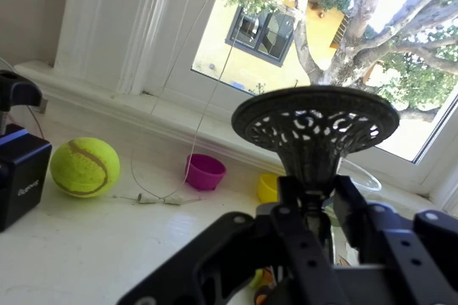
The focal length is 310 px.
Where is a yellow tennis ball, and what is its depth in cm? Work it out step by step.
Position in the image: (85, 167)
Edges: (84, 137), (84, 198)
Span in pixels = 198 - 137 = 61 px
True span ≈ 6.3 cm
Depth = focal length · true span / span in pixels = 310 · 6.3 / 61 = 32.0 cm
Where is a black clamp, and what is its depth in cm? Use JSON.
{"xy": [13, 178], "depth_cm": 23.8}
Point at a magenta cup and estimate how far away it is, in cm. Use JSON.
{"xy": [205, 172], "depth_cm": 47.5}
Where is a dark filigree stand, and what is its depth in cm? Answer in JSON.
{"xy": [313, 157], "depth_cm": 14.8}
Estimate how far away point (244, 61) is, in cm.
55.1
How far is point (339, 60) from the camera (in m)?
0.57
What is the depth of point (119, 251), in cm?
28.8
